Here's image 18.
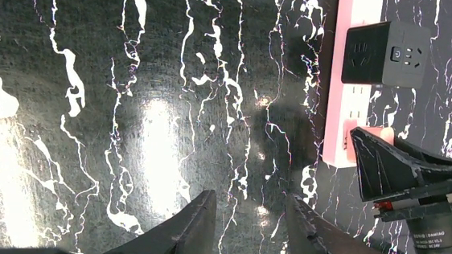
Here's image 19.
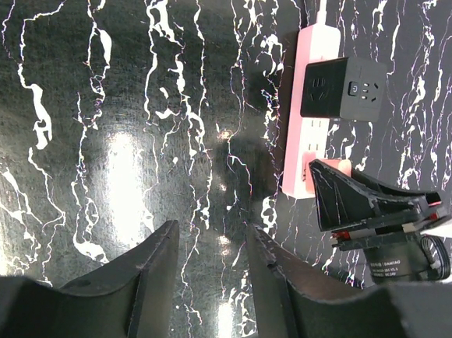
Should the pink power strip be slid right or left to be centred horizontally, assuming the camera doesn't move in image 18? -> Left.
